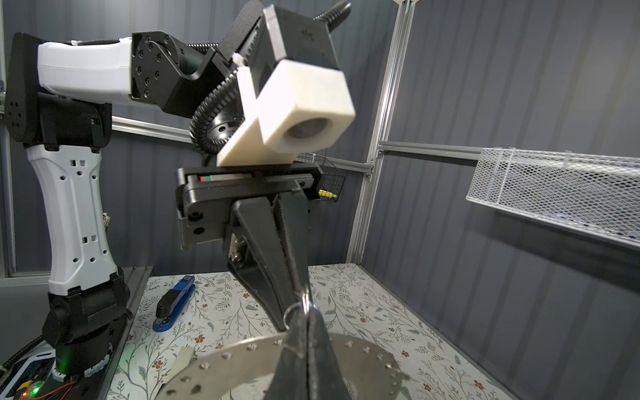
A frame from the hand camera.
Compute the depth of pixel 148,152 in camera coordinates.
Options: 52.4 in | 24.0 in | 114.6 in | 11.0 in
24.0 in
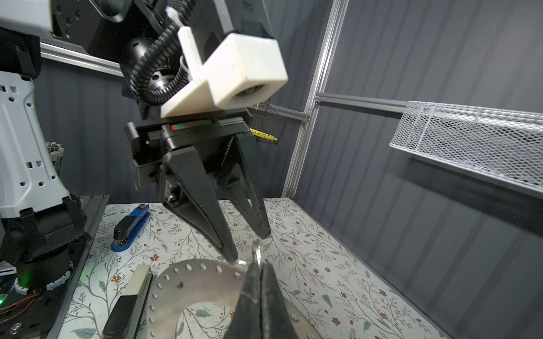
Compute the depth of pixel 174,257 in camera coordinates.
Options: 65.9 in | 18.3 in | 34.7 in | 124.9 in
18.3 in
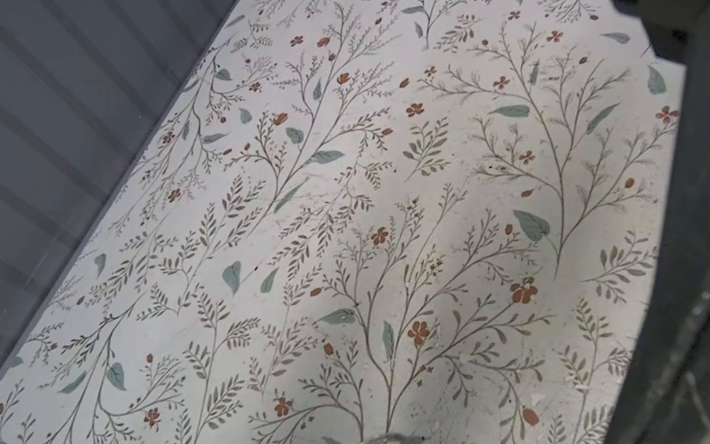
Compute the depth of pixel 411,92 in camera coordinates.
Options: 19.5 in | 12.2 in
19.5 in
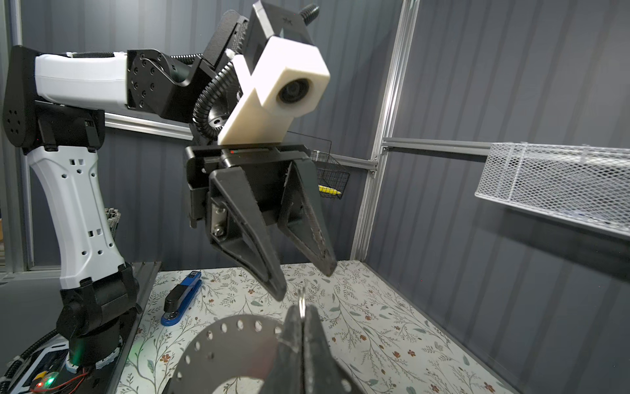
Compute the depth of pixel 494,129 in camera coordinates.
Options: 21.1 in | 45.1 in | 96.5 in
21.1 in
